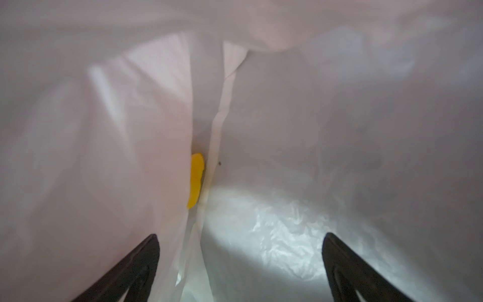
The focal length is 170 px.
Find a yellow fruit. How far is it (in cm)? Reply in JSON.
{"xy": [195, 180], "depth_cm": 19.1}
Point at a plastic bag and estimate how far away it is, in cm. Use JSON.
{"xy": [339, 131], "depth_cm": 12.0}
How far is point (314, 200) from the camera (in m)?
0.130
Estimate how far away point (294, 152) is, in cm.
13.7
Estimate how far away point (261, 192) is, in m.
0.153
